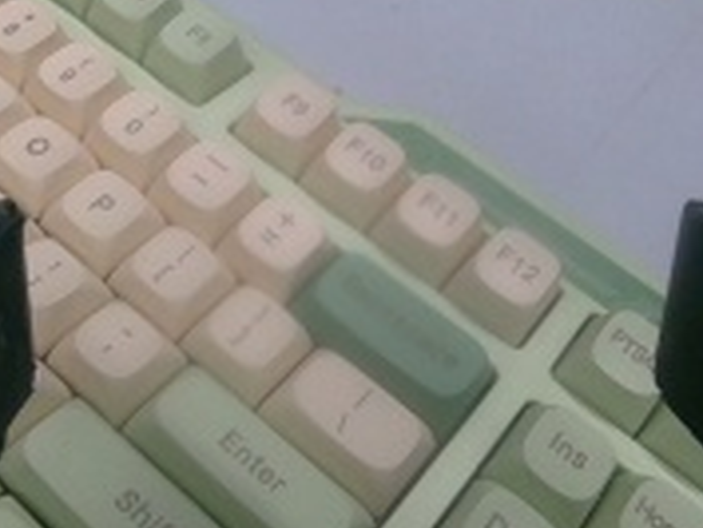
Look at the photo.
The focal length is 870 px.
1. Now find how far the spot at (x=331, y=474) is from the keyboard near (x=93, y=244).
about 60 millimetres
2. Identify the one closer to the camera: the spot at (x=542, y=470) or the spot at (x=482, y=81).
the spot at (x=542, y=470)
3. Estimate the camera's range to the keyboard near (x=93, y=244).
about 158 millimetres
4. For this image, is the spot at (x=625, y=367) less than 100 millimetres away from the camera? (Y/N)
N
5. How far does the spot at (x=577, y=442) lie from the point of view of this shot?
about 154 millimetres
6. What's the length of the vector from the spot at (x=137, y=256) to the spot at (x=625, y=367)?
about 92 millimetres
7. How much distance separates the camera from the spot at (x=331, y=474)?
about 147 millimetres
